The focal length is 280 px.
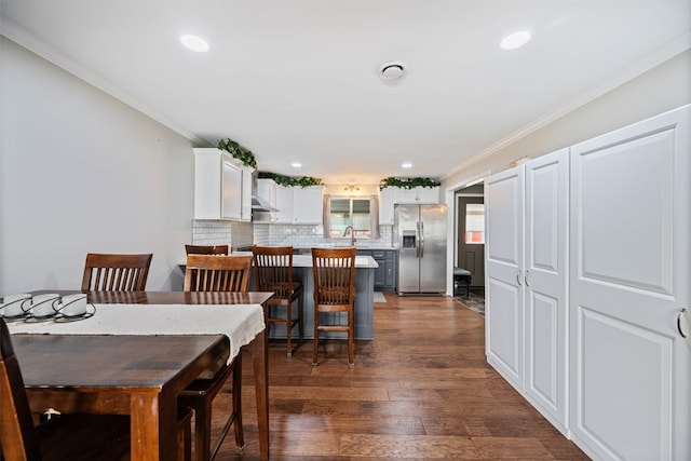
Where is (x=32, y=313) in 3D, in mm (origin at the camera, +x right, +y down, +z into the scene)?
(-1293, 344, 1155)

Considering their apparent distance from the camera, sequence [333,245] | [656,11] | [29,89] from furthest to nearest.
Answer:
[333,245], [29,89], [656,11]

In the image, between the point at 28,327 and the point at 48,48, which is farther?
the point at 48,48

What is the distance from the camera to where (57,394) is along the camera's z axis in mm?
709

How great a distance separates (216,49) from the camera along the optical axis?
65.5 inches

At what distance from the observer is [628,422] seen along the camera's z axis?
132 cm

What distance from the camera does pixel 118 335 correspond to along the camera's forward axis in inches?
40.1

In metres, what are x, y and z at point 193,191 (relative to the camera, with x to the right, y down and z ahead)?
(-1.82, -0.47, 3.34)

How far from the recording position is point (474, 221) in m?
6.31

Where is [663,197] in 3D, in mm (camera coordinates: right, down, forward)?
(1347, -142, 1183)

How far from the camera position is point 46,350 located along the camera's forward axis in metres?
0.88

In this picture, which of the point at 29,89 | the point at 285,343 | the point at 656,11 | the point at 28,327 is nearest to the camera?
the point at 28,327

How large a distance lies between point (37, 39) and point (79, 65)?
0.25m

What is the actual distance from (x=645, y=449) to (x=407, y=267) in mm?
4294

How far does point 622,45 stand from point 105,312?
3.07m

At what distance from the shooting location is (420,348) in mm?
3016

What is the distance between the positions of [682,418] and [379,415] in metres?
1.47

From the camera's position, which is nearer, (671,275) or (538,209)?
(671,275)

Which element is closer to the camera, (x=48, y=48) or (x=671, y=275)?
(x=671, y=275)

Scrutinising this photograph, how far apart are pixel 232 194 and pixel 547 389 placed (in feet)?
12.0

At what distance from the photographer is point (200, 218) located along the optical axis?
336 cm

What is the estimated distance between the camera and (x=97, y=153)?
6.95ft

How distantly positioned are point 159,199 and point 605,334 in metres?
3.58
